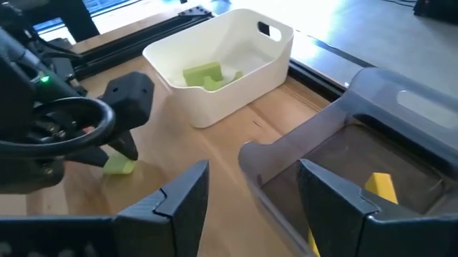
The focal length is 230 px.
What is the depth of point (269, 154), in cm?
23.7
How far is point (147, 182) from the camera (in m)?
0.288
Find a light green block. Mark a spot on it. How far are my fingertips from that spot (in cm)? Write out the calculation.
Where the fingertips would meet: pixel (256, 168), depth ≈ 10.9 cm
Light green block: pixel (119, 165), depth ≈ 28.9 cm
Ahead = object depth − fingertip depth = 28.9 − 10.9 = 18.0 cm
Right of the fingertips ≈ -15.3 cm
Down from the fingertips ≈ 2.7 cm
Straight-line distance = √(ahead² + right² + down²) = √(18.0² + (-15.3)² + 2.7²) = 23.8 cm
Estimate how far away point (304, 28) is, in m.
2.301
